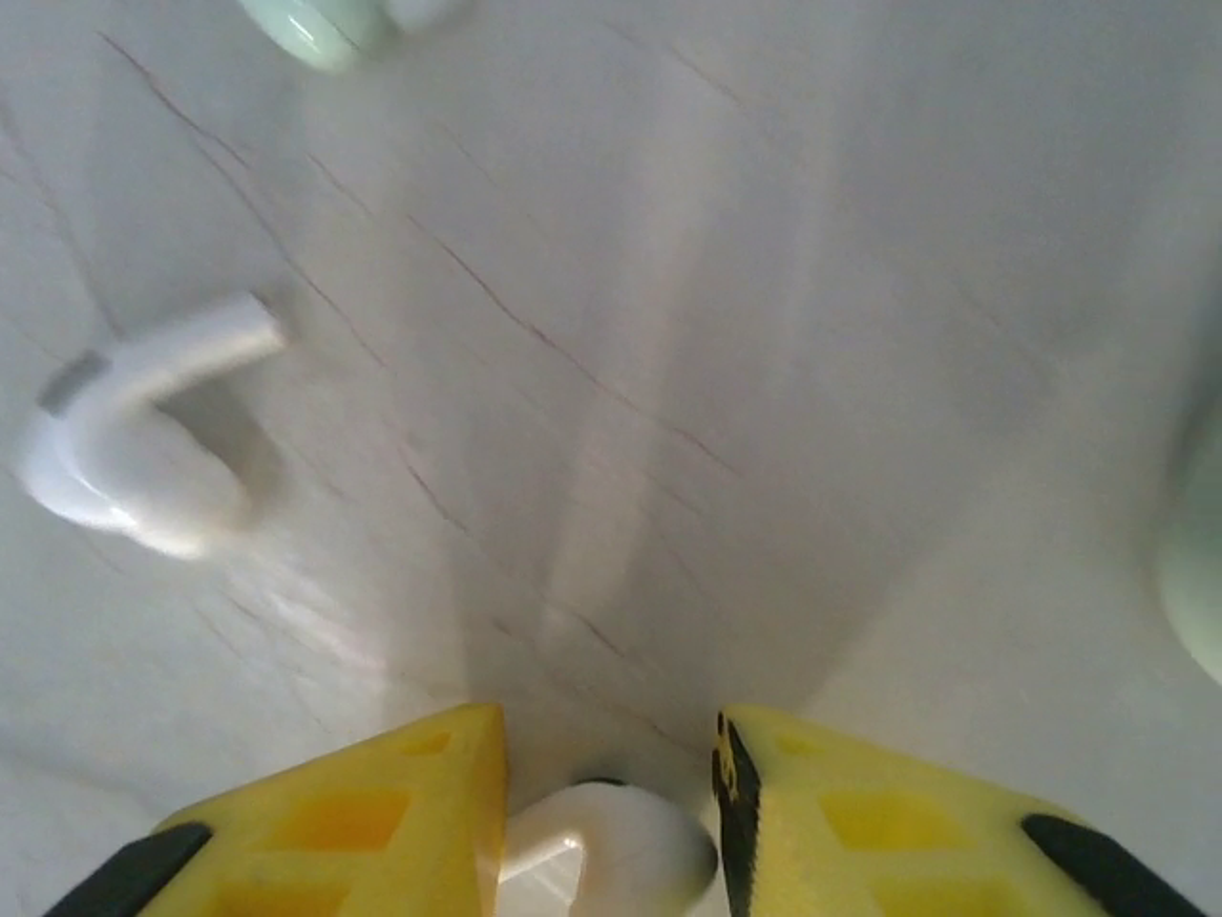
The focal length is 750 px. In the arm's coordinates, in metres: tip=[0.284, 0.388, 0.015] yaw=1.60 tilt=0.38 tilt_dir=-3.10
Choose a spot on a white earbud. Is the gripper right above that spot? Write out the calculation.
White earbud: pixel (610, 851)
Going straight down, the gripper lands at: (614, 739)
Gap right in the image ≈ 0.000 m
Gap up in the image ≈ -0.012 m
Image right, in the arm's axes = (cos(yaw), sin(yaw)) = (cos(1.60), sin(1.60)) = (-0.029, 1.000)
Image up, in the arm's axes = (-sin(yaw), cos(yaw)) = (-1.000, -0.029)
Move = gap right * image right + gap up * image up = 0.000 * (-0.029, 1.000) + (-0.012) * (-1.000, -0.029) = (0.012, 0.000) m
New position = tip + move = (0.284, 0.388) + (0.012, 0.000) = (0.296, 0.388) m
Distance to move = sqrt(0.012^2 + 0.000^2) = 0.012 m
Lined up (within 0.02 m)? 0.012 < 0.02, so yes
